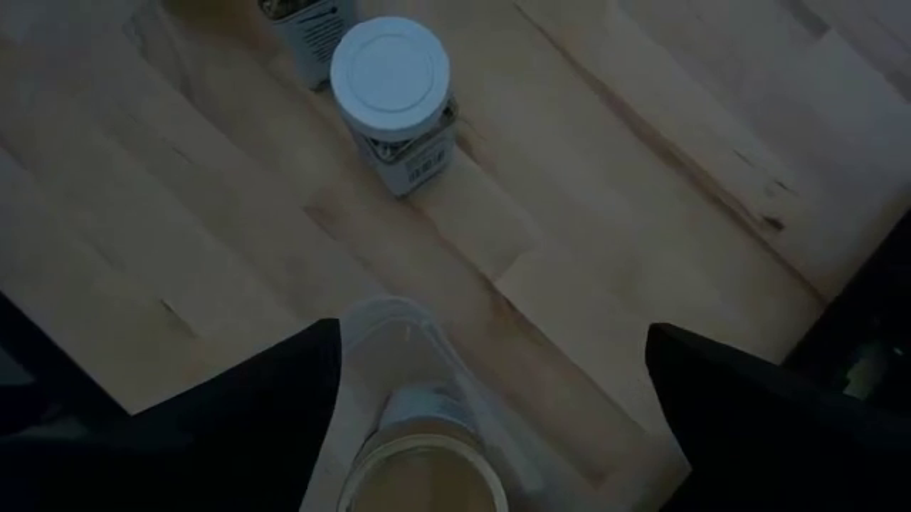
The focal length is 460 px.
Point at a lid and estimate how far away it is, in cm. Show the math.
Position in the image: (390, 61)
Edges: (330, 79), (449, 79)
Apparent size = 449 - 330 = 119 px
True size ≈ 4.4 cm
Distance = focal length × true size / apparent size = 460 × 4.4 / 119 = 17.0 cm
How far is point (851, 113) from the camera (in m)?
0.298
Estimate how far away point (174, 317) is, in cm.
26.3
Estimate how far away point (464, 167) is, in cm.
28.0
